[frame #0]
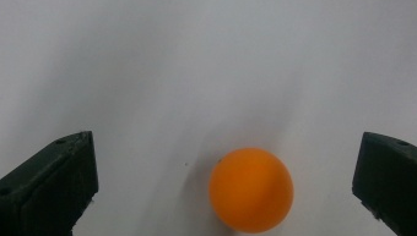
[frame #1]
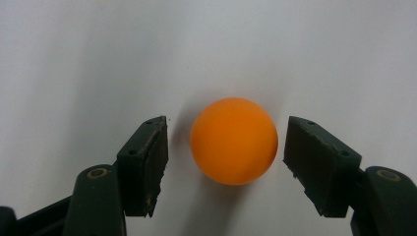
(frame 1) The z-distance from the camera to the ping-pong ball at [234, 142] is 8.8 centimeters.
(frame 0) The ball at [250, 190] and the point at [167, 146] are 6.2 centimeters apart.
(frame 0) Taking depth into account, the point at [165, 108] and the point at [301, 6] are 10.8 centimeters apart.
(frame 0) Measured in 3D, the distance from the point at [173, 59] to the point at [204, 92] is 2.9 centimeters.
